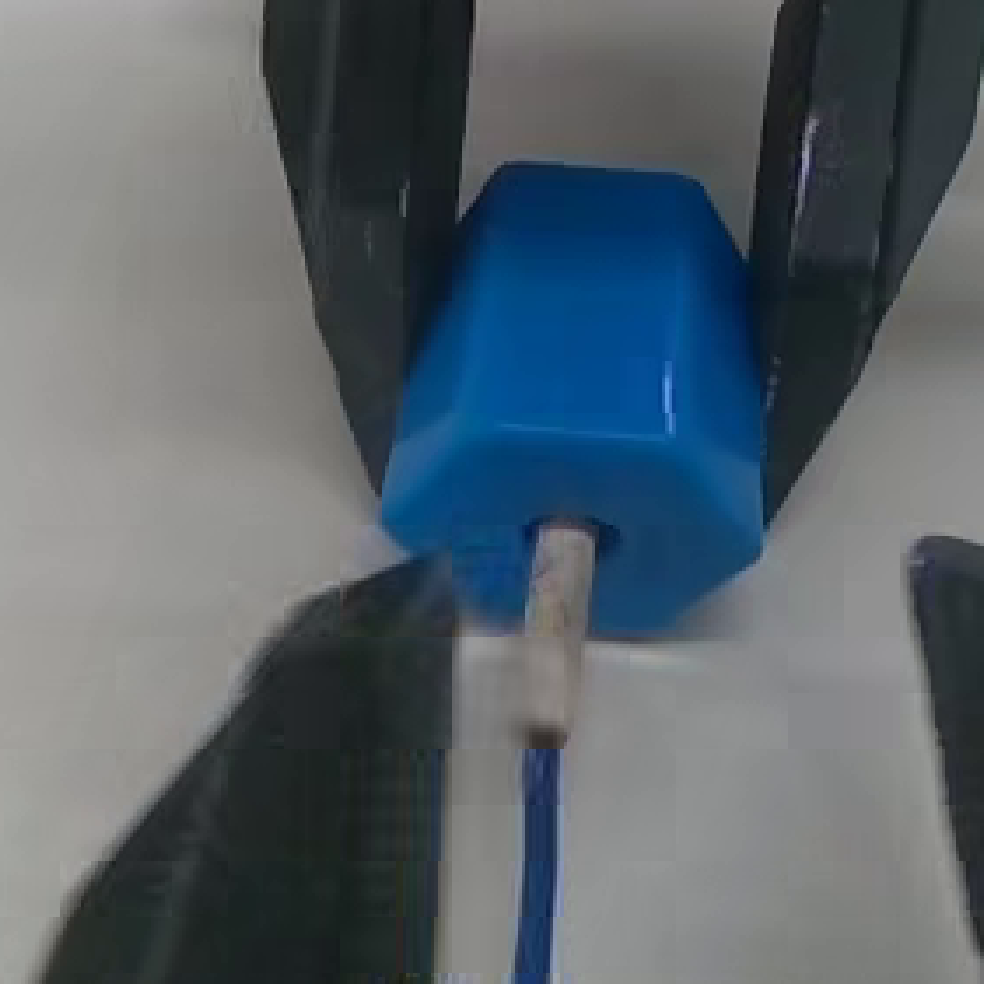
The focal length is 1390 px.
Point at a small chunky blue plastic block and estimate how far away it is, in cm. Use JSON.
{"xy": [583, 383], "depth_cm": 10.7}
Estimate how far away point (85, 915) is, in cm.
6.4
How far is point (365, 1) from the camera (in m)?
0.112
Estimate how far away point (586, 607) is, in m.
0.112
